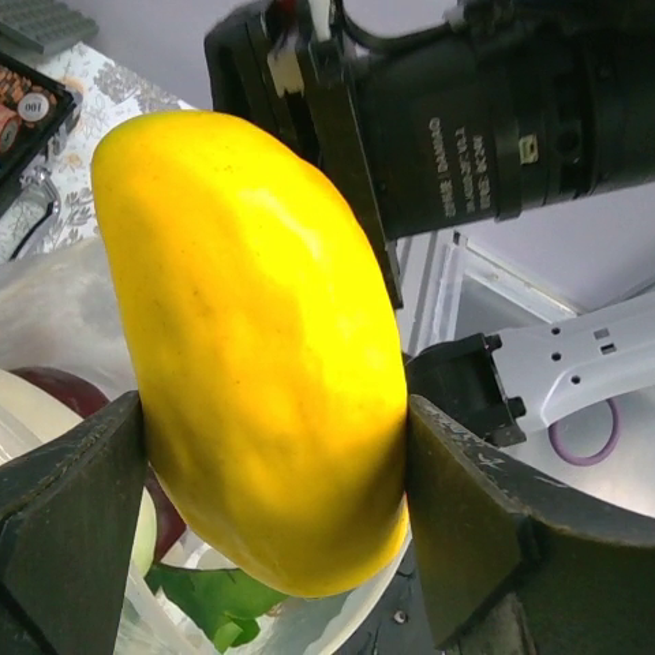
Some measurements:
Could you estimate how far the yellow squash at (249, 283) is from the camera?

11.3 cm

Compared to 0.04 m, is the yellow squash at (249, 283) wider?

yes

